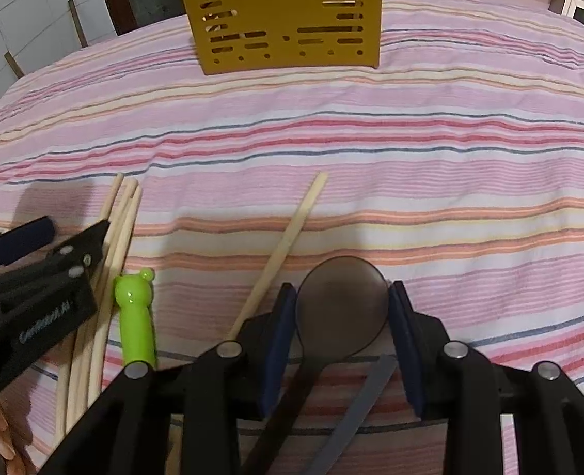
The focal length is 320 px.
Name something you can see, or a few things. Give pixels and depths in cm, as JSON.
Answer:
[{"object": "green utensil", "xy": [136, 323], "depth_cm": 12.7}, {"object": "dark spoon", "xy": [340, 307], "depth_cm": 11.8}, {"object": "grey strip", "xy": [359, 402], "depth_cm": 10.3}, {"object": "single chopstick", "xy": [288, 245], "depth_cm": 14.4}]

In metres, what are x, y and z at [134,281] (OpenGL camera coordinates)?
(-0.075, -0.022, -0.137)

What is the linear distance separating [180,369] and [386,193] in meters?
0.12

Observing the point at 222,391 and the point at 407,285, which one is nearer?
the point at 222,391

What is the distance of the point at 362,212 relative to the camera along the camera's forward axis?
0.479 ft

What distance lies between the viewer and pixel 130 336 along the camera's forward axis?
0.406ft

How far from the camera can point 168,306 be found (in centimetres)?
13.7

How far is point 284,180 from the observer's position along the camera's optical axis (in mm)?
163

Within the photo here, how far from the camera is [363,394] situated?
0.343 ft

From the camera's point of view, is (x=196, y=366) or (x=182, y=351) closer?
(x=196, y=366)

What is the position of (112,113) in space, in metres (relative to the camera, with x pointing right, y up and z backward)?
(-0.163, 0.102, -0.234)

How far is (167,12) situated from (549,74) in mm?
1719

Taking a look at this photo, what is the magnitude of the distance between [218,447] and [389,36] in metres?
0.31

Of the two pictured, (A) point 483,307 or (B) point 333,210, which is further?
(B) point 333,210

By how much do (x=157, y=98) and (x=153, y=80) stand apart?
0.131 feet

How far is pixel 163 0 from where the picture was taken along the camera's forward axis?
1.19 meters

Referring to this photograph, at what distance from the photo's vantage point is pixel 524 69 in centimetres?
19.2

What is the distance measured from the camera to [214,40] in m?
0.22
